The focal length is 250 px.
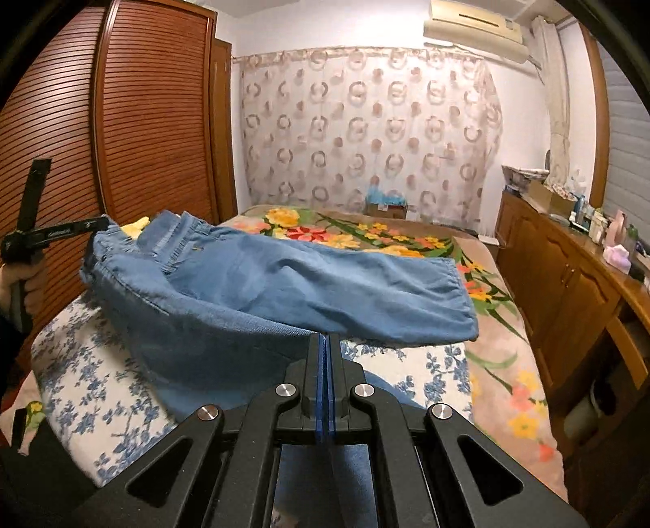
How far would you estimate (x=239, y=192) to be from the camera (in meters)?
2.293

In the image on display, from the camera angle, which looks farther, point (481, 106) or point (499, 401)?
point (481, 106)

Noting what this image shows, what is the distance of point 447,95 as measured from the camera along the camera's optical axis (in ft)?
4.479

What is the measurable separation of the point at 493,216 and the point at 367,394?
2.186 metres

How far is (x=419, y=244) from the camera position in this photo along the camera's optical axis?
115.4 cm

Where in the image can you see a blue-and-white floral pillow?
(101,390)

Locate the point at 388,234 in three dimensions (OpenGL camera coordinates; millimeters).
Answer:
(323, 222, -1239)

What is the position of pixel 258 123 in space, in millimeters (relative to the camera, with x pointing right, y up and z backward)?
(-567, 1363, -1889)

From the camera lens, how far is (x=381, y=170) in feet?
6.070

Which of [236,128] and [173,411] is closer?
[173,411]

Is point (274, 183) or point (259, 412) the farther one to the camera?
point (274, 183)

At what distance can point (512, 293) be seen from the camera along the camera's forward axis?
1378 millimetres

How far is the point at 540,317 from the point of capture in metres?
1.012

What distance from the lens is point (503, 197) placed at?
158.6cm

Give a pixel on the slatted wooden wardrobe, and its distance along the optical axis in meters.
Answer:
[154,113], 0.763 meters

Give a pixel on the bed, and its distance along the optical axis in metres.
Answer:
[499,390], 0.425 metres

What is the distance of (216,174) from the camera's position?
130.2cm

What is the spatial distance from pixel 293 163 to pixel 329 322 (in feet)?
6.637

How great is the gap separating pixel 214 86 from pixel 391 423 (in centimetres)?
160.6

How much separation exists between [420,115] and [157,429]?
6.937 ft
